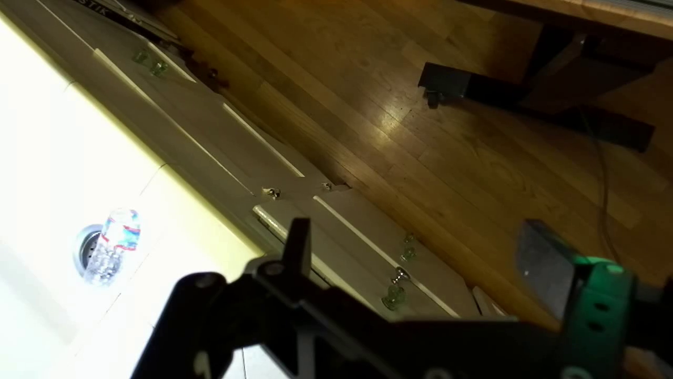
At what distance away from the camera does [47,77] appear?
45.5 cm

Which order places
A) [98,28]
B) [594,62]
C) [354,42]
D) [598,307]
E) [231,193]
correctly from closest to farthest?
[598,307] < [231,193] < [594,62] < [98,28] < [354,42]

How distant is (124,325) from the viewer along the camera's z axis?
0.467 m

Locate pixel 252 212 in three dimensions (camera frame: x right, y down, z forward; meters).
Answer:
(-0.116, 0.028, 0.510)

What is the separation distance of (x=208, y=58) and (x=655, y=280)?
1.644m

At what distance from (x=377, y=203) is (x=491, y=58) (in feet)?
1.916

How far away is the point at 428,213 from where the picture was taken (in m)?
1.288

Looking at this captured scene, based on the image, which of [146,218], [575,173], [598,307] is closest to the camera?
[598,307]

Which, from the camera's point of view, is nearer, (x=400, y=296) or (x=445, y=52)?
(x=400, y=296)

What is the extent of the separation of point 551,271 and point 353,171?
3.960ft

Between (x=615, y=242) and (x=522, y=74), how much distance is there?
58.3 cm

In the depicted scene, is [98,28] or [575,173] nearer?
[98,28]

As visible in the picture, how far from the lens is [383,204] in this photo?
1319 mm

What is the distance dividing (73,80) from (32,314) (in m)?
0.480

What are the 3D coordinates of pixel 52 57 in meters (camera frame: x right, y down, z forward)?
(-0.345, -0.161, 0.464)

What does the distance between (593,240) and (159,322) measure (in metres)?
1.370

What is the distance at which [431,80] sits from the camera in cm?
114.1

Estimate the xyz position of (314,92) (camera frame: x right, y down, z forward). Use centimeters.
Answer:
(-8.9, -34.4, 135.1)

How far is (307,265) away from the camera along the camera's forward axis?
0.139 meters

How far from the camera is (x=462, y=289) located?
1.105m

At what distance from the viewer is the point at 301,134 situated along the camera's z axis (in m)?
1.369

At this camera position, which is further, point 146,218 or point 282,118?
point 282,118

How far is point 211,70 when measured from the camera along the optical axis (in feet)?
4.691
